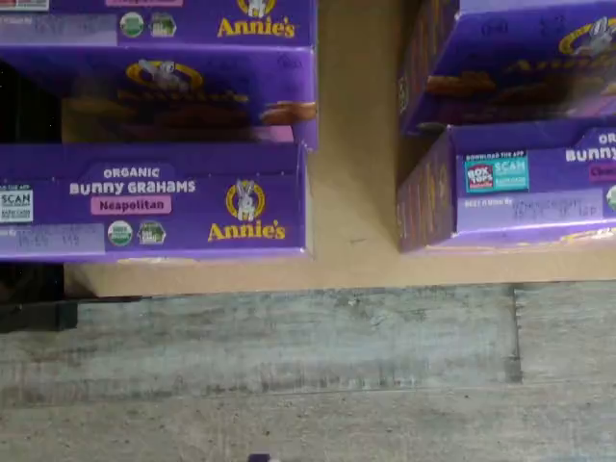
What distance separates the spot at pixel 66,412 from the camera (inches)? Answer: 19.6 in
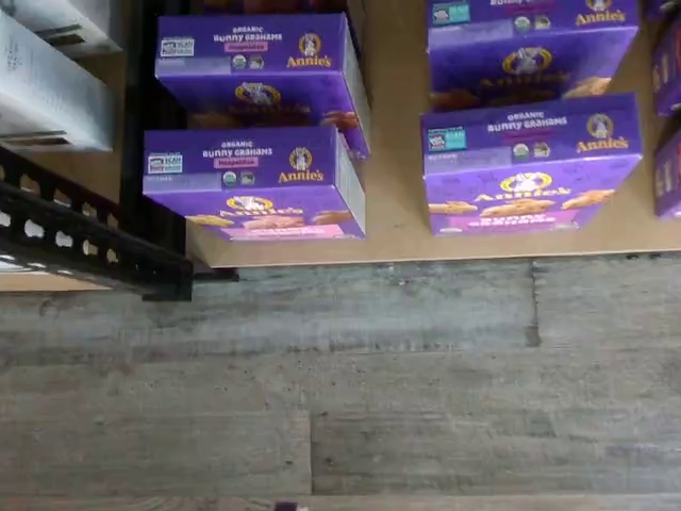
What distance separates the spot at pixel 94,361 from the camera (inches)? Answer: 28.6 in
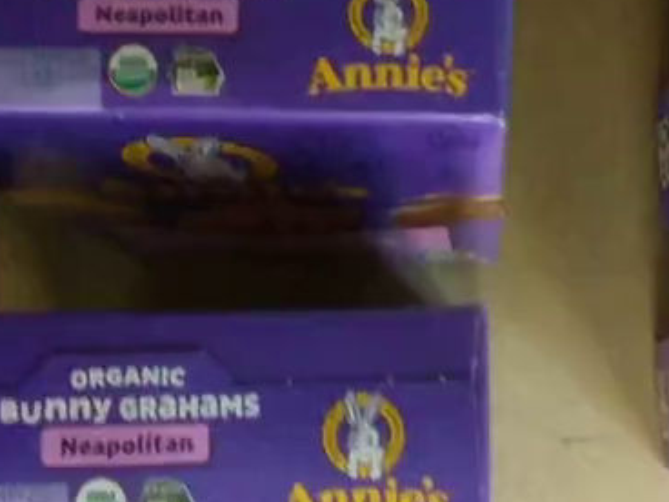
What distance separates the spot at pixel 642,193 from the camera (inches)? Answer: 15.9 in
